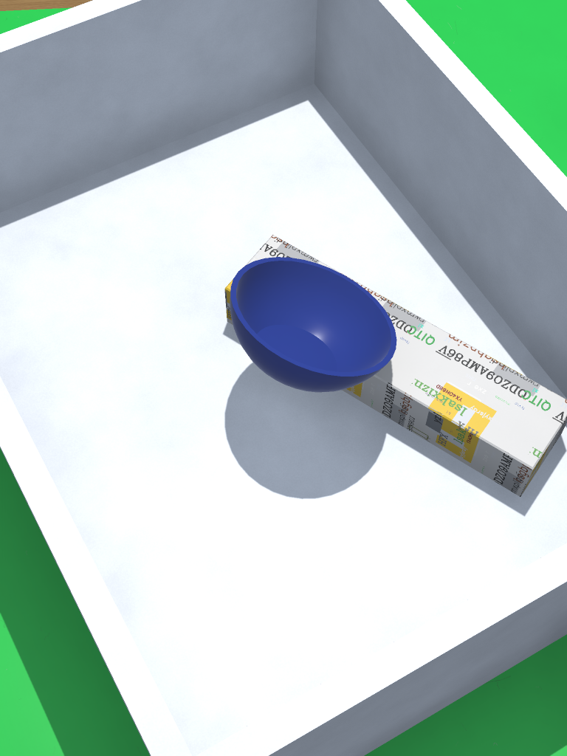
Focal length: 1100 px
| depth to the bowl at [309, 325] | 590mm. |
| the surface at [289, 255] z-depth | 619mm. |
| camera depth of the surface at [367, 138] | 698mm. |
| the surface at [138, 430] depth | 601mm. |
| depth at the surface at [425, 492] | 582mm. |
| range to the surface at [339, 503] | 579mm. |
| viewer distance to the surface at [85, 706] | 527mm. |
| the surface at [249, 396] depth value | 612mm. |
